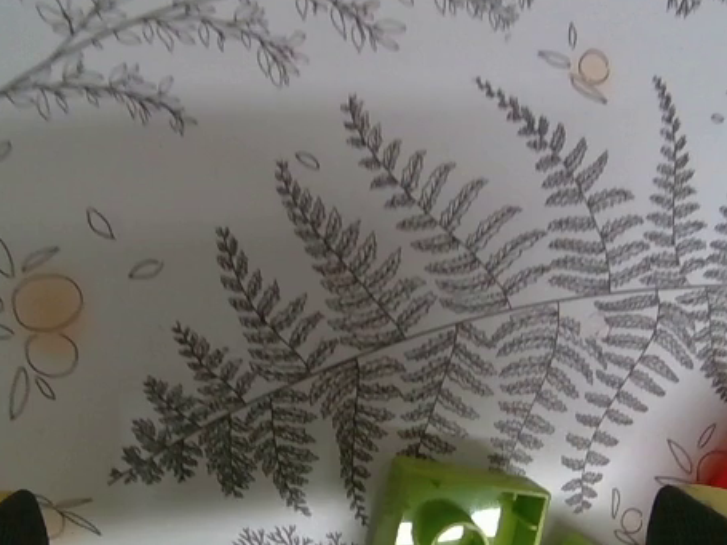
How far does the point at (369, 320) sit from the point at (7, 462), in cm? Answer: 8 centimeters
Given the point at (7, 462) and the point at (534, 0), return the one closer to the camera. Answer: the point at (7, 462)
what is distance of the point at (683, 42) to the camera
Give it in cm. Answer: 15 centimeters
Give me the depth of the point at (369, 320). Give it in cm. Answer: 13 centimeters
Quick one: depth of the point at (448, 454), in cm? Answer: 14 centimeters
